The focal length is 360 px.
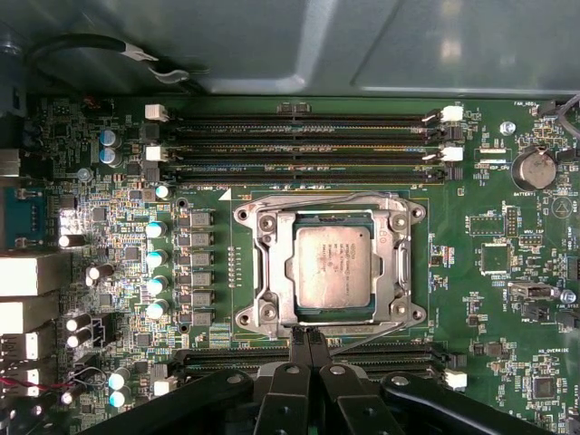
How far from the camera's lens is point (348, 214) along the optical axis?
194 millimetres

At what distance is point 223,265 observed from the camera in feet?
0.638

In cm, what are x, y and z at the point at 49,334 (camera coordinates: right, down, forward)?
(-12.4, 5.7, 18.4)

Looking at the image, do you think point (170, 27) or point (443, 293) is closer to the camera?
point (170, 27)

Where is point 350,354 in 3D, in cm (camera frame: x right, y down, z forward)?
(3.4, 7.1, 19.4)

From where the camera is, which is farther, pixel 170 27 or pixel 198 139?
pixel 198 139

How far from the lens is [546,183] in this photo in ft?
0.644

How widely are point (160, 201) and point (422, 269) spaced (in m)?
0.148

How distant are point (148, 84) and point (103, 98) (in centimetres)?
2.9

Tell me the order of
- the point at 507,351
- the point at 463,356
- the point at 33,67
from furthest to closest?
the point at 507,351
the point at 463,356
the point at 33,67

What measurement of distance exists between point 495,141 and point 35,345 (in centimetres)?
26.5

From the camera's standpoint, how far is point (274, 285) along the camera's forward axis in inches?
7.45

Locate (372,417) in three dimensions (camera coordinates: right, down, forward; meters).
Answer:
(0.019, 0.044, 0.081)

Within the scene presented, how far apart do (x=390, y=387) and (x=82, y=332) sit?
0.517 feet

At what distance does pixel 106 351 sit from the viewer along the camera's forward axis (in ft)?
0.630

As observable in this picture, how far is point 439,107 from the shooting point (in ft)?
0.648

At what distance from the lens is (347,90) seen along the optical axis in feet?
0.620

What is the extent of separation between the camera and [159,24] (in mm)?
133

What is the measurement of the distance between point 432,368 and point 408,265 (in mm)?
57

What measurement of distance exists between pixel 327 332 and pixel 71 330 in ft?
0.434

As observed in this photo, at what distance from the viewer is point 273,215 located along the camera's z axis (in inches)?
7.44

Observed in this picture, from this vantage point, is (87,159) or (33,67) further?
(87,159)

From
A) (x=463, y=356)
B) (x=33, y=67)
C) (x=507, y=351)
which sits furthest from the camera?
(x=507, y=351)
